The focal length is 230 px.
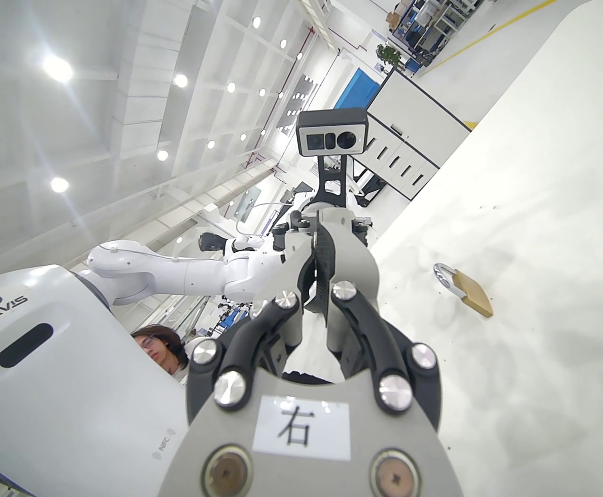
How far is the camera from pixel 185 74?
3544 mm

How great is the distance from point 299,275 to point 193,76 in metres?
4.90

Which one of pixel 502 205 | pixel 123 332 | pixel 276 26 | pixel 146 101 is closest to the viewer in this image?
pixel 502 205

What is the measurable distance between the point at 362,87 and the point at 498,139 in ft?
7.52

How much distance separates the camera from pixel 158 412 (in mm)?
318

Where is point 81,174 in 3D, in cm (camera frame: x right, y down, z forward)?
(-329.7, -90.9, 303.8)

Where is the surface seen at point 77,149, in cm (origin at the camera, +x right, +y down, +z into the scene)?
(-312.7, -119.5, 280.2)

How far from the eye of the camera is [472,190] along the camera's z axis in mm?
339

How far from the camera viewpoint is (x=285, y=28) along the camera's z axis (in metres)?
4.93

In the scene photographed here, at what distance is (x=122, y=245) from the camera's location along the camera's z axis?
46.3 centimetres

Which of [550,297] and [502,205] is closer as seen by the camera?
[550,297]

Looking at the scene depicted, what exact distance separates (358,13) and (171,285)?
7.01 meters

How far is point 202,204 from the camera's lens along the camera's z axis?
558.5cm

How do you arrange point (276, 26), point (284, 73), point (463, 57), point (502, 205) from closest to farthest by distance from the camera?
1. point (502, 205)
2. point (463, 57)
3. point (276, 26)
4. point (284, 73)

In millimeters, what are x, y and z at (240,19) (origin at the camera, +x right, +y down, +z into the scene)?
(-1173, -3901, 3785)

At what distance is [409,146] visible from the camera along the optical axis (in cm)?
203.0

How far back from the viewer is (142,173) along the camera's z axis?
397.7 centimetres

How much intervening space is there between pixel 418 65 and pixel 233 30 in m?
4.23

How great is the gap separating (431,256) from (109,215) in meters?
5.13

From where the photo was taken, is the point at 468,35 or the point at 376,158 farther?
the point at 468,35

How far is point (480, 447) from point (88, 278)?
2.033 feet

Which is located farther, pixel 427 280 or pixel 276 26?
pixel 276 26

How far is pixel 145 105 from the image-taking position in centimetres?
323.3
